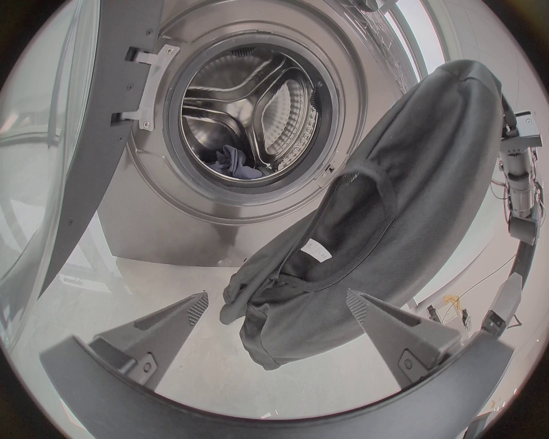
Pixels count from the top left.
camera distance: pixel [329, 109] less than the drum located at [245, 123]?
yes
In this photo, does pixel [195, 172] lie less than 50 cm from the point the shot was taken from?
yes
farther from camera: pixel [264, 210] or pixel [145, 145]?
pixel [264, 210]
